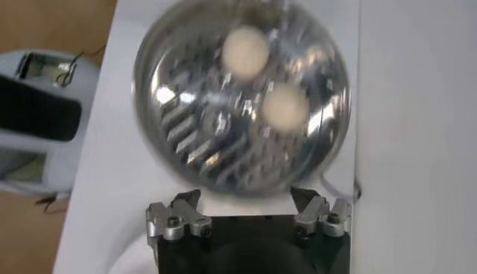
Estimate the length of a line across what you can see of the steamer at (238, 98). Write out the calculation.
True size ≈ 28.8 cm
Opposite edges: (135, 98), (349, 98)
Size in pixels = 349 − 135 = 214 px
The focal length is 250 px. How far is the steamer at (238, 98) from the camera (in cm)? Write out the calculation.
Depth = focal length × true size / size in pixels = 250 × 28.8 / 214 = 33.6 cm
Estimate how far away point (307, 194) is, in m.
0.205
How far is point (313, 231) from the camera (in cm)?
15.7
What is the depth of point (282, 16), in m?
0.366
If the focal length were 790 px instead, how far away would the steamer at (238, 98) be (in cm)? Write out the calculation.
Depth = focal length × true size / size in pixels = 790 × 28.8 / 214 = 106.3 cm
